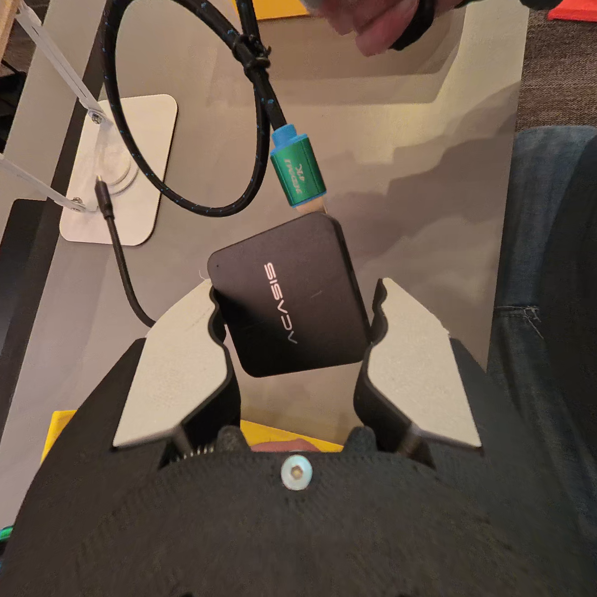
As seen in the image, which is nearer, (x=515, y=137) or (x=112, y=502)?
(x=112, y=502)

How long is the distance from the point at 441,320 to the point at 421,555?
240 millimetres

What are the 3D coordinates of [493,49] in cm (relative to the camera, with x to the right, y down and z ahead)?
(20.9, -26.7, 26.8)

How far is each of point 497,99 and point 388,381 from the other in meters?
0.350

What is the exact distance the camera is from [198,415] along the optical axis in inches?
2.50

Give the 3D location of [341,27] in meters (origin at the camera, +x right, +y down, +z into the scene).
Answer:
(0.029, -0.184, 0.170)

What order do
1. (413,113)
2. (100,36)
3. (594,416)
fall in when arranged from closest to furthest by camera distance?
(594,416), (413,113), (100,36)

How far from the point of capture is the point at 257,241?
0.339 ft

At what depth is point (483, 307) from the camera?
0.783 feet

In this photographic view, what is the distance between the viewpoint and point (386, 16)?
0.519 ft

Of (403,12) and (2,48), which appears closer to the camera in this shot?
(403,12)

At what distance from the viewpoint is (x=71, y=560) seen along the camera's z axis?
0.039 metres

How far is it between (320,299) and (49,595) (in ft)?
0.293

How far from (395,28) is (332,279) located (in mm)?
186

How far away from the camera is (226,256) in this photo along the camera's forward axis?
10.8 centimetres

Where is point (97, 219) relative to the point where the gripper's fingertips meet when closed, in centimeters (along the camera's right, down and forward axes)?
(-28.9, -10.4, 21.7)

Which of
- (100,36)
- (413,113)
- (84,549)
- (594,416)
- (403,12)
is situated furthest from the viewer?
(100,36)

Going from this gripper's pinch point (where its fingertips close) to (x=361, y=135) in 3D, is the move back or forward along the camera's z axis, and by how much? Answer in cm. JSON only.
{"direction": "forward", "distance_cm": 14.7}

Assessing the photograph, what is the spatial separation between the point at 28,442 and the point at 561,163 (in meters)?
0.737

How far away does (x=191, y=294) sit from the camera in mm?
108

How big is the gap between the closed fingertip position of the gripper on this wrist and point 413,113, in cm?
27.1

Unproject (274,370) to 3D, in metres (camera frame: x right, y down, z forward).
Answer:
(-0.011, 0.032, 0.112)

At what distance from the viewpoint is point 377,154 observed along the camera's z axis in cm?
28.2

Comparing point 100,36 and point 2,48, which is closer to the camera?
point 2,48

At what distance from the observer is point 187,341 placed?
0.085m

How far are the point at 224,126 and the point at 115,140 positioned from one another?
6.71 inches

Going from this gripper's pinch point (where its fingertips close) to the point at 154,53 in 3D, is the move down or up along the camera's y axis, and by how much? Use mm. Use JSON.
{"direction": "up", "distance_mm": 364}
